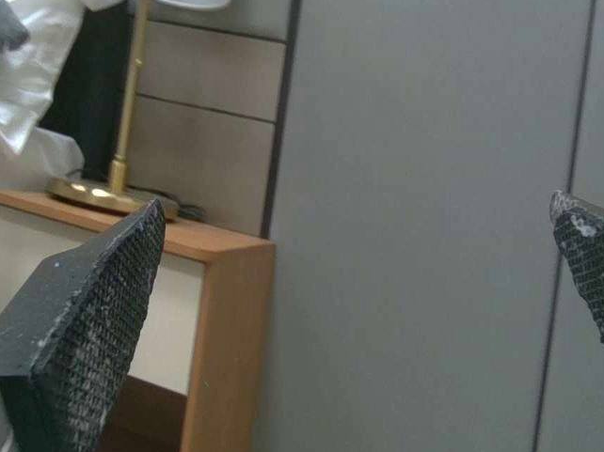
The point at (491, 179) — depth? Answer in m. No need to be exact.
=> 0.83m
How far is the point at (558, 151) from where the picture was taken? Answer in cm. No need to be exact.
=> 80cm
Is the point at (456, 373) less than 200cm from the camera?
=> Yes
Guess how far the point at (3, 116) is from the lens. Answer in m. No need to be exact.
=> 0.74m
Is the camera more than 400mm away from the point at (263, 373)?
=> Yes
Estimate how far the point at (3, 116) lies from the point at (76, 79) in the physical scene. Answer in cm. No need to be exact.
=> 23cm
